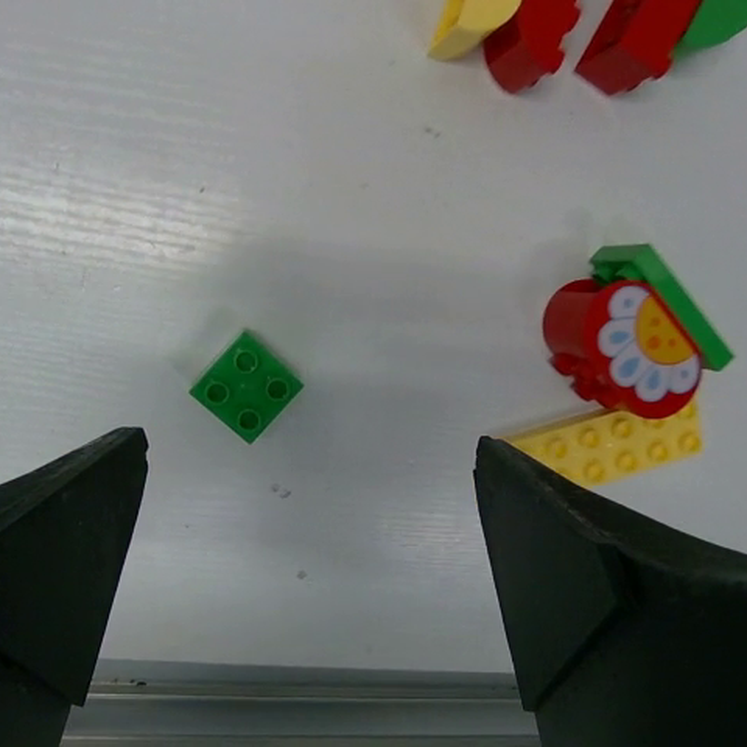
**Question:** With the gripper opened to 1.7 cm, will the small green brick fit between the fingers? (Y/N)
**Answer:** N

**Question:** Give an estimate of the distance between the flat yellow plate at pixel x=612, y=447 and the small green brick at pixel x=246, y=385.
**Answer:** roughly 16.6 cm

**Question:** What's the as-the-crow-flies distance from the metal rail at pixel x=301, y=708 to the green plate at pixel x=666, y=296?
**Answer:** Looks like 24.3 cm.

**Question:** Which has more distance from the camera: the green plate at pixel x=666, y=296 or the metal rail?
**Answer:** I'd go with the metal rail.

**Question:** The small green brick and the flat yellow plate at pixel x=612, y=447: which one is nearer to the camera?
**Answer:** The small green brick.

